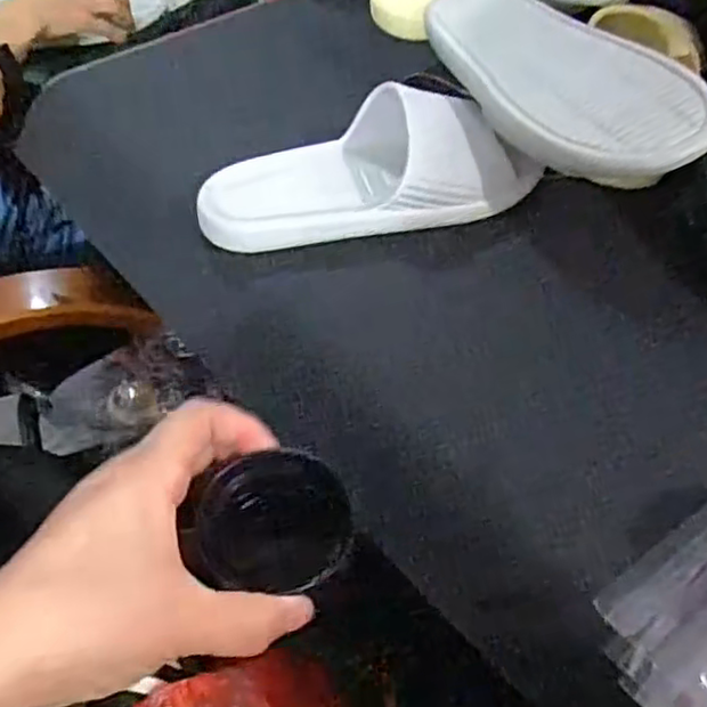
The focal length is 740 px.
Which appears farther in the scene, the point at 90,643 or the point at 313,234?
the point at 313,234

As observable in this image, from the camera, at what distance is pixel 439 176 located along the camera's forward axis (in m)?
0.508

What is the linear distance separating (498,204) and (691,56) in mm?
204

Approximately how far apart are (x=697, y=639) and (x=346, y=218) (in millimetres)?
326

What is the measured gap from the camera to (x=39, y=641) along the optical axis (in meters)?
0.228

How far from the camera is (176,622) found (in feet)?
0.809

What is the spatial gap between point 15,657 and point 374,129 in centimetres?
42.1

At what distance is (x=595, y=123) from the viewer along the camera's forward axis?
462 millimetres

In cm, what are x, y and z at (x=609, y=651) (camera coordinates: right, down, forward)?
(11.6, 13.6, 33.8)

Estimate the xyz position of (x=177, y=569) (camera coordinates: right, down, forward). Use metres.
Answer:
(-0.061, 0.075, 0.257)

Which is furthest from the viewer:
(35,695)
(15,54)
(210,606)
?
(15,54)

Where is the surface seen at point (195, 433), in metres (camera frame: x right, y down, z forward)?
(-0.062, 0.031, 0.290)

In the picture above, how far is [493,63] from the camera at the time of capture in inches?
20.16

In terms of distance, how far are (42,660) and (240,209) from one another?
34.6 cm

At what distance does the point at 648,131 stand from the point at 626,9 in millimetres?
209

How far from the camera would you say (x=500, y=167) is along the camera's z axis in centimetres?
51.9

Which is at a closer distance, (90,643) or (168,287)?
(90,643)

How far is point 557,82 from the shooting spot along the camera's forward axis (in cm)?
48.4

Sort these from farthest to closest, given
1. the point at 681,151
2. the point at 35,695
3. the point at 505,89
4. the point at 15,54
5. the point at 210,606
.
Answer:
the point at 15,54 → the point at 505,89 → the point at 681,151 → the point at 210,606 → the point at 35,695

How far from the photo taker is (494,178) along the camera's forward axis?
1.695ft

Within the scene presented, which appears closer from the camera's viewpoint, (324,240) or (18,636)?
(18,636)

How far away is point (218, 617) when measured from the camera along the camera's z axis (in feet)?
0.830

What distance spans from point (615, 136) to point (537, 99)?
2.33 inches
